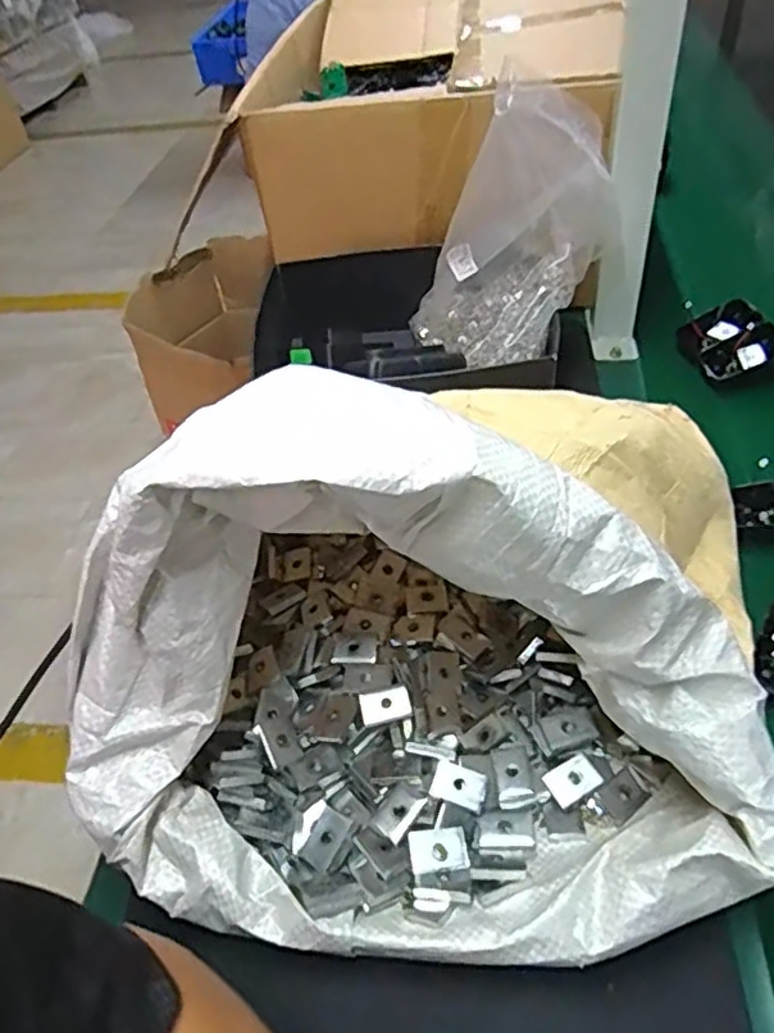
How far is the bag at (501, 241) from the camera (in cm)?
59.9
